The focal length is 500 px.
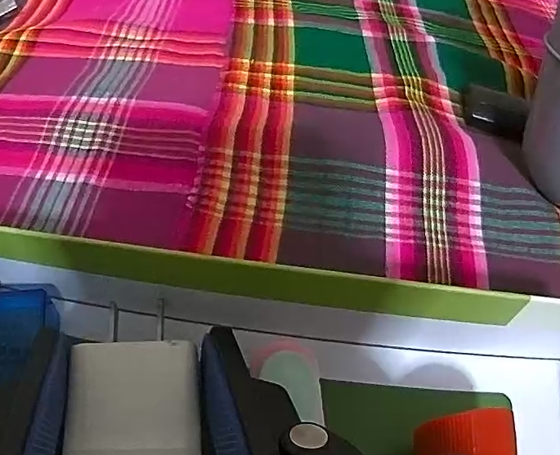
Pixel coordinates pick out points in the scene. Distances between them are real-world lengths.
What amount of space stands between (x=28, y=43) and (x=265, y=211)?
6.01 inches

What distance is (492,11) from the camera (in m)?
0.280

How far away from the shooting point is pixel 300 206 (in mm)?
173

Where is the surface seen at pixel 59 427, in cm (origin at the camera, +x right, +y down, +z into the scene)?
(-4.5, 4.4, 9.4)

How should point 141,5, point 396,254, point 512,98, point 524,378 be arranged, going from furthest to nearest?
point 141,5, point 512,98, point 396,254, point 524,378

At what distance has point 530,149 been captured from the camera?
17.9 cm

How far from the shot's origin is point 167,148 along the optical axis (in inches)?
7.15

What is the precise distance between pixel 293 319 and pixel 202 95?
11.0 cm

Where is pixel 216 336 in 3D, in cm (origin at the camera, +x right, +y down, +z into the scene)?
(-1.4, 2.5, 11.3)

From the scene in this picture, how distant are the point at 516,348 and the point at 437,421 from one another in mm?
45

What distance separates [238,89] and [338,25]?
7.8 centimetres

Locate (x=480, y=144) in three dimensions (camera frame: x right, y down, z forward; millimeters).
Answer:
(85, -33, 196)

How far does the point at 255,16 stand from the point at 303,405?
201mm

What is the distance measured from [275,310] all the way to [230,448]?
47 mm

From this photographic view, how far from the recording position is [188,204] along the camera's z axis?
169 millimetres

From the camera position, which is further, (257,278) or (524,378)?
(524,378)

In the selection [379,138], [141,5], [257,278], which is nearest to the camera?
[257,278]

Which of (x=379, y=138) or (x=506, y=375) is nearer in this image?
(x=506, y=375)

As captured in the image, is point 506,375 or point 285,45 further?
point 285,45

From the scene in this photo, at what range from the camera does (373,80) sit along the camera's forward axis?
8.69 inches

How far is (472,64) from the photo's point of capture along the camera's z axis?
237 mm

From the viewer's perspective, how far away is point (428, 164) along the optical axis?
186 mm

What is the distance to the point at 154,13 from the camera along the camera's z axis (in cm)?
24.2
